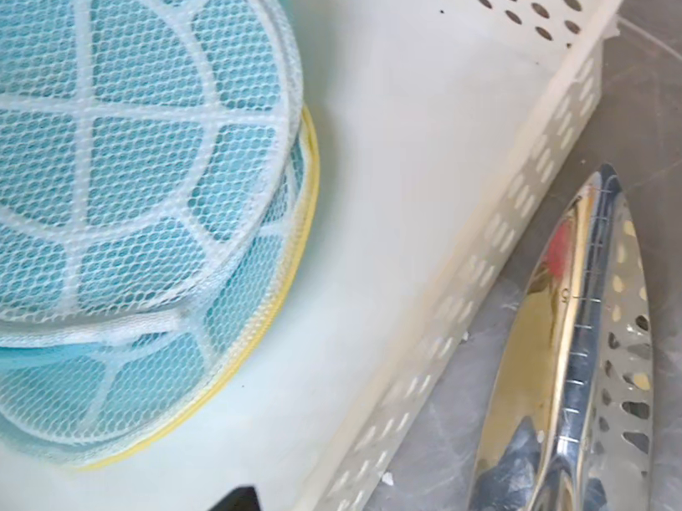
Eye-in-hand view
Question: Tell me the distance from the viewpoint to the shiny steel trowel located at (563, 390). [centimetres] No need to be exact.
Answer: 20 cm.

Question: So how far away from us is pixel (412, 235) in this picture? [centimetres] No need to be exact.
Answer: 25 cm.

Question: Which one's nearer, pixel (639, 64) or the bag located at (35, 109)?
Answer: Pixel (639, 64).

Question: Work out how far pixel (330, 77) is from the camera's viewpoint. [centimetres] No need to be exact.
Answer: 28 cm.

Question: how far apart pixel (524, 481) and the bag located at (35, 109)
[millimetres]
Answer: 230 mm.

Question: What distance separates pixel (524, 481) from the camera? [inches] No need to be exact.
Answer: 8 in.

